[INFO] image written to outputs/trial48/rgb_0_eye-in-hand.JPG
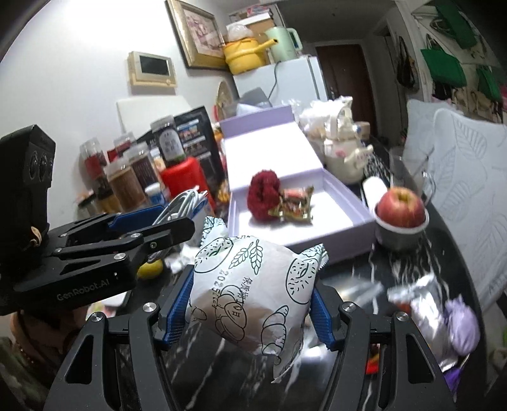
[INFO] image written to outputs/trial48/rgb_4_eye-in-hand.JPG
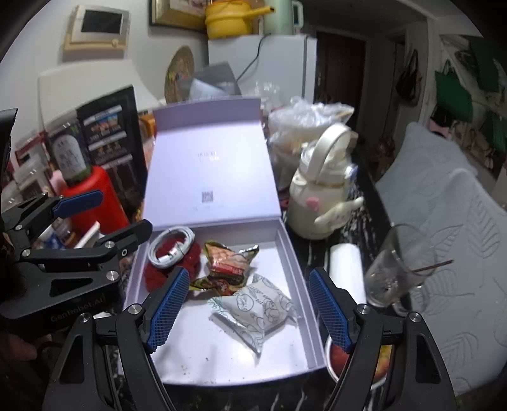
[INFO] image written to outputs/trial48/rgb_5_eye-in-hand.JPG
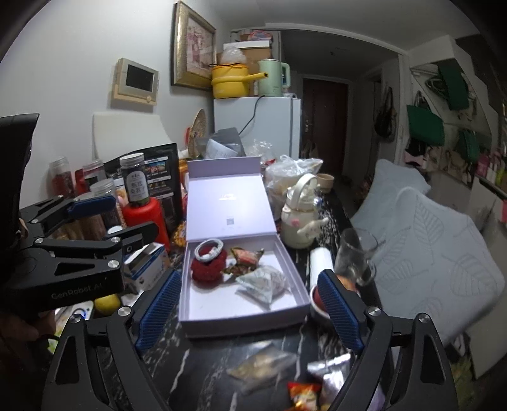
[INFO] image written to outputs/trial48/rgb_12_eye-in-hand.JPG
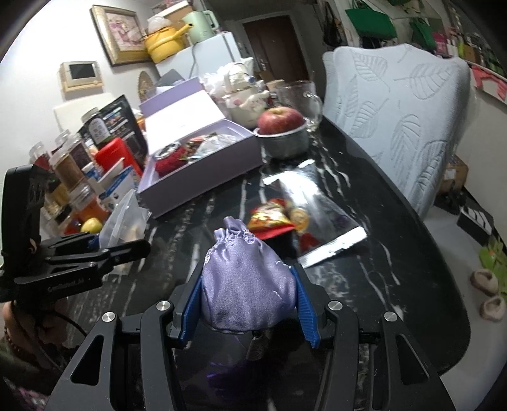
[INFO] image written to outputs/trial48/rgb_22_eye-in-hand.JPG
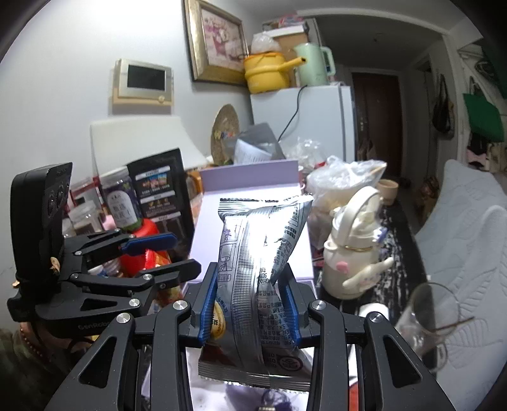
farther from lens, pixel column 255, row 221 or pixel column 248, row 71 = pixel column 248, row 71
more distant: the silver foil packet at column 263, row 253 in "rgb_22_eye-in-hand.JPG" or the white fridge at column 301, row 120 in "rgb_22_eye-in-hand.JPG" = white fridge
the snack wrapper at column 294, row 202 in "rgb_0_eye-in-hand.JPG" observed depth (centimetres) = 35.8
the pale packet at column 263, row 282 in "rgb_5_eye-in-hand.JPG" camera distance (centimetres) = 34.8
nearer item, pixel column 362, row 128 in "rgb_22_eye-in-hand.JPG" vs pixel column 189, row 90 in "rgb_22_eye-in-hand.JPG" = pixel column 189, row 90 in "rgb_22_eye-in-hand.JPG"
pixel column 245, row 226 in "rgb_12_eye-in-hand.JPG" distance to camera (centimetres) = 12.9
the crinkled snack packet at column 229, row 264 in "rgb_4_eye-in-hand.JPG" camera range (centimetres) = 24.2
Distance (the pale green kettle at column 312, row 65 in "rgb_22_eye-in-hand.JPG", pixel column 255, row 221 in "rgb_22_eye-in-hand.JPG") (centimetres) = 95.9
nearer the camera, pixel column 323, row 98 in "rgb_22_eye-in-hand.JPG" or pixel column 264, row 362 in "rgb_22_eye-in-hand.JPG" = pixel column 264, row 362 in "rgb_22_eye-in-hand.JPG"
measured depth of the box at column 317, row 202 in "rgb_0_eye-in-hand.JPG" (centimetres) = 40.2
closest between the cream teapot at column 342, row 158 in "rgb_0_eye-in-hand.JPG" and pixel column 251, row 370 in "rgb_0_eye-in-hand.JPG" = pixel column 251, row 370 in "rgb_0_eye-in-hand.JPG"
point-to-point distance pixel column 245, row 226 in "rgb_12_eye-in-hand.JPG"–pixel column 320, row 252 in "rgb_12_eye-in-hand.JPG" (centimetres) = 8.4
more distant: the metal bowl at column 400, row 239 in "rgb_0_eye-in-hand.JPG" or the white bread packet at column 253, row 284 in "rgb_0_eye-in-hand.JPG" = metal bowl
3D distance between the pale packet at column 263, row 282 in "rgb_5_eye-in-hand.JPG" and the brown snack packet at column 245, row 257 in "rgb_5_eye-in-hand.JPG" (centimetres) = 7.6
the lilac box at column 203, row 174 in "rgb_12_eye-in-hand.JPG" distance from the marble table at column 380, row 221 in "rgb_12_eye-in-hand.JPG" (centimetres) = 26.4
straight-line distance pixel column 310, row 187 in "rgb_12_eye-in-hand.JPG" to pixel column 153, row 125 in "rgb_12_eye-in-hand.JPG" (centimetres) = 53.7
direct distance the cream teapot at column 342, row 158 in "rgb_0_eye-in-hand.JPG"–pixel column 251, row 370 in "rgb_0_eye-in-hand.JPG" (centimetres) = 42.2
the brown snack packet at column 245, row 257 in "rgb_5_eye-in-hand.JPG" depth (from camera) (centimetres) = 40.4
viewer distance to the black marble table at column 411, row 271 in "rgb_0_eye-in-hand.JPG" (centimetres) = 19.6
